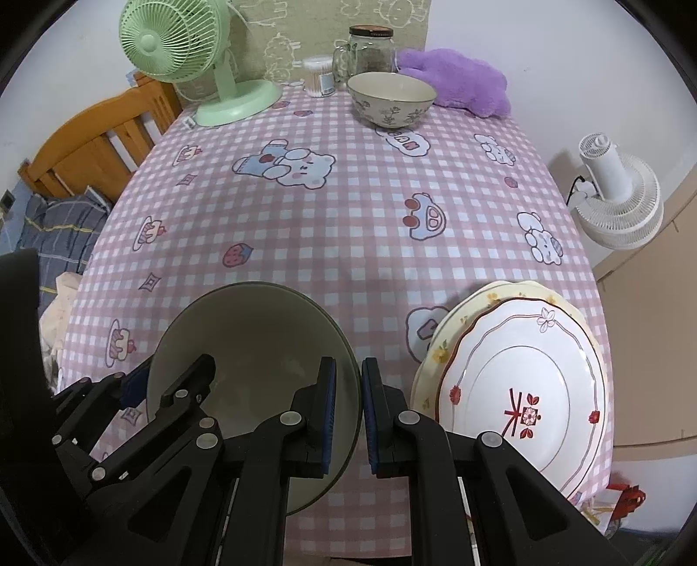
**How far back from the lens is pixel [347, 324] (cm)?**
Pixel [347, 324] appears at a camera distance of 22.4 cm.

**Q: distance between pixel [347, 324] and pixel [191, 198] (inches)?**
Pixel [191, 198] lies at a distance from pixel [347, 324] of about 10.1 in.

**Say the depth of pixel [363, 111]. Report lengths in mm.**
Measured from the camera, pixel [363, 111] is 298 mm away.

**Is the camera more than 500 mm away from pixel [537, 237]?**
nope

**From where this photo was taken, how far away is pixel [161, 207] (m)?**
Pixel [161, 207] appears at a camera distance of 0.282 m.

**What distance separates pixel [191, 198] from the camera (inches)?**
From the viewpoint of this photo, pixel [191, 198] is 11.2 in away.

